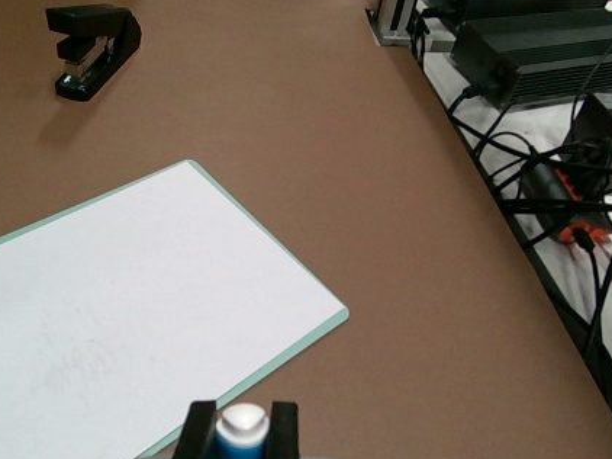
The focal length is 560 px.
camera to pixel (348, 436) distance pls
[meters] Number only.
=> 0.370
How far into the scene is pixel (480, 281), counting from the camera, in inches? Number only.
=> 18.9
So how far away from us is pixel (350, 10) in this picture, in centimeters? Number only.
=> 80.2
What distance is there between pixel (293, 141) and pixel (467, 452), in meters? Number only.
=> 0.335
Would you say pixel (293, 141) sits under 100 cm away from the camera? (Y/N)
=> Y.
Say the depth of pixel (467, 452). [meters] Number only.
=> 0.375
